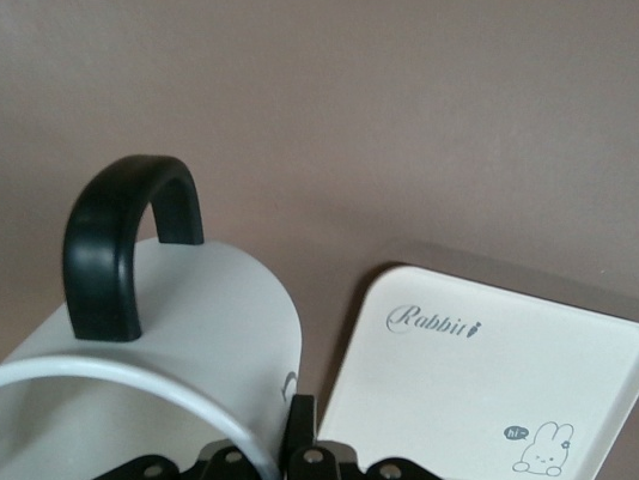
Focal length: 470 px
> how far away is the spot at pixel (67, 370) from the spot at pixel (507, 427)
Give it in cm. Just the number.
44.6
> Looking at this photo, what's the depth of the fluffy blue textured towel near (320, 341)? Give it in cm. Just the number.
Not in frame.
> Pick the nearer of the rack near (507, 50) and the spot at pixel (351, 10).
Not in the image.
